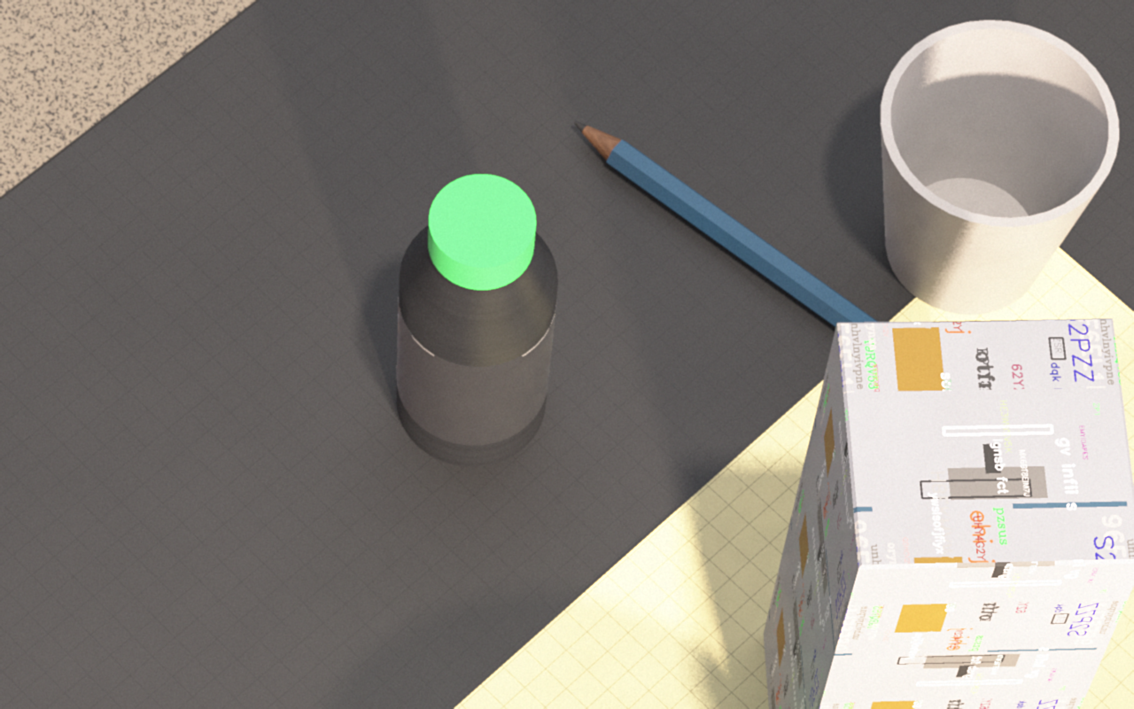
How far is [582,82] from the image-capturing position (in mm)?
1257

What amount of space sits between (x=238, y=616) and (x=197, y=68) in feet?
0.623

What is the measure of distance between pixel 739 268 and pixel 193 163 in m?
0.174

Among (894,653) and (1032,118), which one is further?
(1032,118)

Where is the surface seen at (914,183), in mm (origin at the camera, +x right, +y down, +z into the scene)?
(102, -50, 1158)

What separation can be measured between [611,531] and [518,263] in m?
0.116

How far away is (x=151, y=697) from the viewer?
3.783 feet

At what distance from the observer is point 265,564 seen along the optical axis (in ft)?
3.853

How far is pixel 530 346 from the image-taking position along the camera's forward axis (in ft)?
3.726

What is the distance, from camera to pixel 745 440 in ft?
3.941

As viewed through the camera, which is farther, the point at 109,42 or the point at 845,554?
the point at 109,42

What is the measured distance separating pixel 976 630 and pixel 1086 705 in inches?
6.90

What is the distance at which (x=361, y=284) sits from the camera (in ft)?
4.001

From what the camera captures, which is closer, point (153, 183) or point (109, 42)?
point (153, 183)

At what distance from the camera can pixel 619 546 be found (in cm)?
118.3

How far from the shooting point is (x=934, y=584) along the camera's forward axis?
974 millimetres

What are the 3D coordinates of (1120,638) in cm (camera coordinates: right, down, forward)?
(16.5, 8.5, 117.7)

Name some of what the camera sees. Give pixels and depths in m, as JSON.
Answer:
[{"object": "pencil", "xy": [725, 229], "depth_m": 1.224}]
